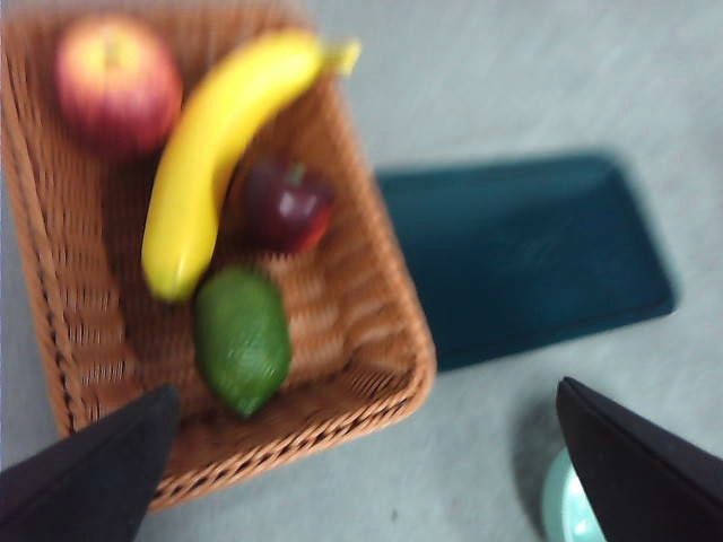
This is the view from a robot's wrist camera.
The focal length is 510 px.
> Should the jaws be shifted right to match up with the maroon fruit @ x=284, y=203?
no
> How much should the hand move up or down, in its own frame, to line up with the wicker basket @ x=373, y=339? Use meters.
Move the gripper 0.09 m down.
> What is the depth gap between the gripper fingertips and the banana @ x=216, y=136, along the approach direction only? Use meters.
0.22 m along the approach axis.
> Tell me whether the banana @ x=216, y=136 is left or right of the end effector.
Left, as far as I can tell.
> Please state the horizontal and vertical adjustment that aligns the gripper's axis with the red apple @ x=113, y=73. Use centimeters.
Move 14 cm left and 7 cm up.
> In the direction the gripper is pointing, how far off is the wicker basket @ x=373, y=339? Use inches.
Close to 7 in.
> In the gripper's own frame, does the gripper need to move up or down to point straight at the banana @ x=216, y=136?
In the gripper's own frame, pointing straight at the banana @ x=216, y=136 requires the gripper to move up.
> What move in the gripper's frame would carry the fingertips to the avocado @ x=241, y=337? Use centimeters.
The gripper should go 7 cm left, 6 cm down and 14 cm forward.
